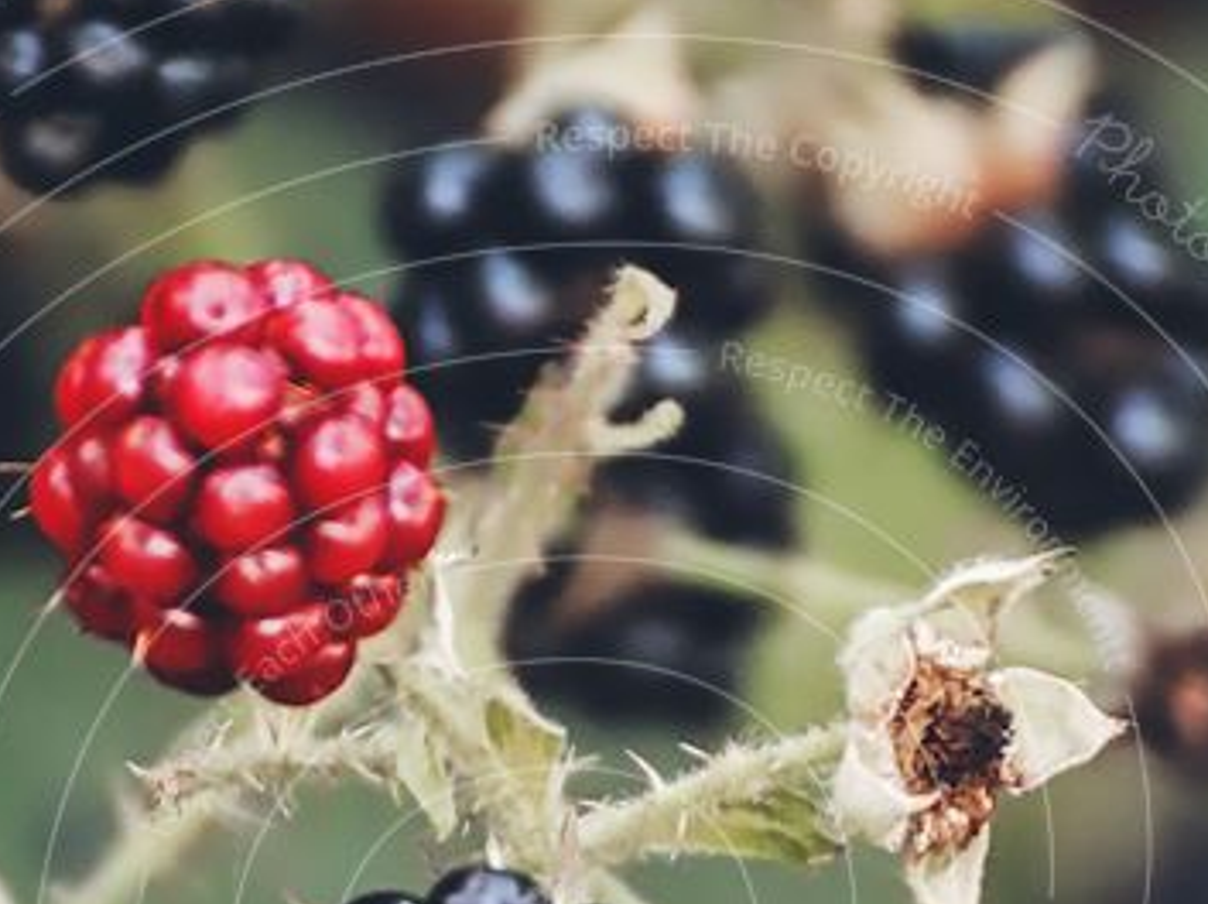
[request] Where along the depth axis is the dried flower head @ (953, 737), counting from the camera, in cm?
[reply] 18.4 centimeters from the camera.
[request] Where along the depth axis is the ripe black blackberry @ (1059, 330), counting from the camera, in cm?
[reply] 19.5 centimeters from the camera.
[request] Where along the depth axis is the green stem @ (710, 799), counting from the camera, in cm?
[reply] 18.5 centimeters from the camera.
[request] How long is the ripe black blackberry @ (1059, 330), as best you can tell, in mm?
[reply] I'd put the ripe black blackberry @ (1059, 330) at 24 millimeters.
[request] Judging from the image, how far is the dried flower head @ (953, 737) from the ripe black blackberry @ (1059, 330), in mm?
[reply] About 22 millimeters.
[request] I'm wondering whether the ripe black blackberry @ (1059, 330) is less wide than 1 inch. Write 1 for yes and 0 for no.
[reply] 1
